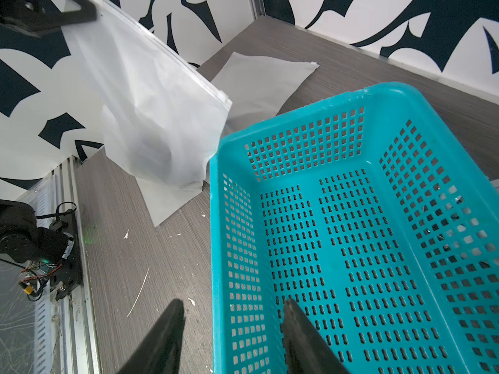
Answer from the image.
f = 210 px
> Determine how far the end effector tips are from the teal basket at (362, 221). Report lengths in centimetres. Number only.
26.7
